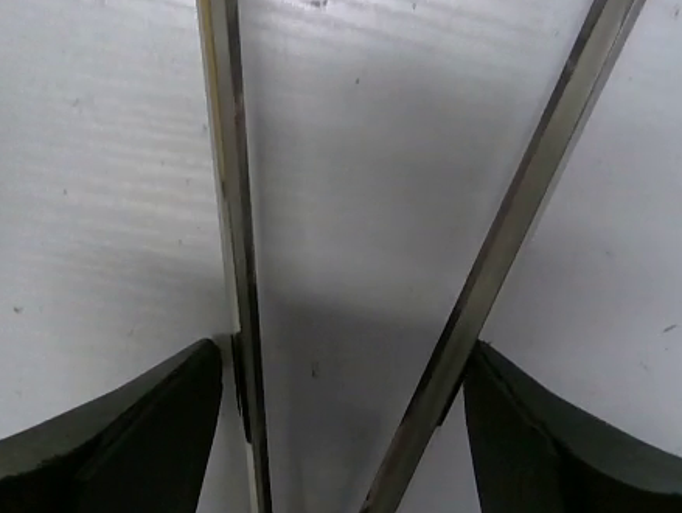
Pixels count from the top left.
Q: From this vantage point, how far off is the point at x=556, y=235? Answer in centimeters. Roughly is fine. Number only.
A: 14
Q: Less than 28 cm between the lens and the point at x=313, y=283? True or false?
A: true
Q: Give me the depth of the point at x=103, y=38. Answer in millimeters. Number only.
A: 126
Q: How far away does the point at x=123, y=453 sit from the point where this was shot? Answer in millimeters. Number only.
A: 91
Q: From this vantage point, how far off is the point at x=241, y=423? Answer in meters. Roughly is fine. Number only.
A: 0.16
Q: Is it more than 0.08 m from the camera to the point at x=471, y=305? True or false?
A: true
